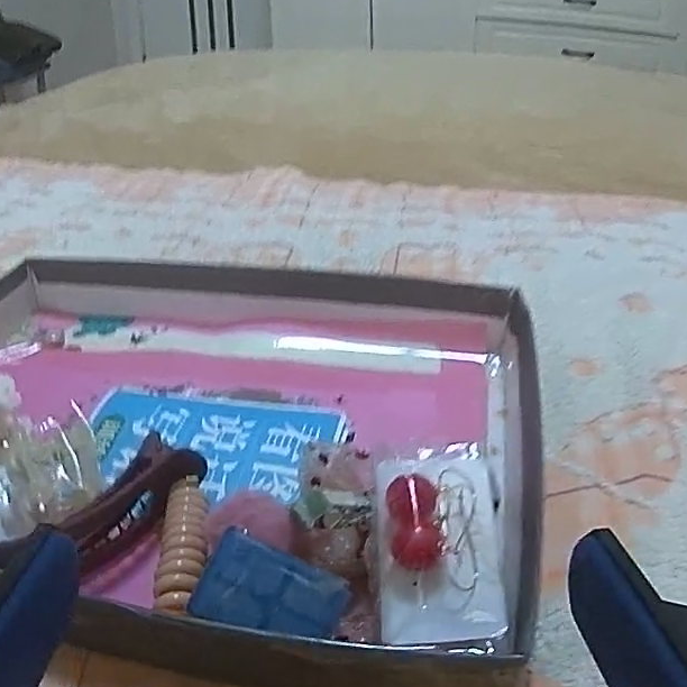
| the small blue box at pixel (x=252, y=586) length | 4.3 cm |
